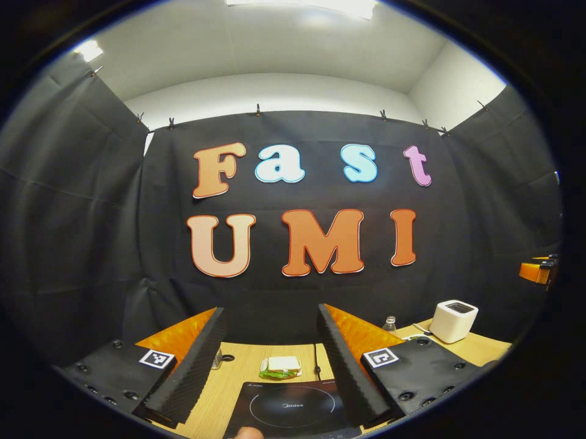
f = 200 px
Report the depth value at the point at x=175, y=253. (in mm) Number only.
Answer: 799
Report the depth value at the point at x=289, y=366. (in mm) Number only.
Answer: 458
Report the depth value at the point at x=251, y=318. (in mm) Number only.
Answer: 760
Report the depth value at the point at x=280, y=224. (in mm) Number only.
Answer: 837
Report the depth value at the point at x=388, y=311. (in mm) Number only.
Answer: 795
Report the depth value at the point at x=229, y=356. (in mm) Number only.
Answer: 538
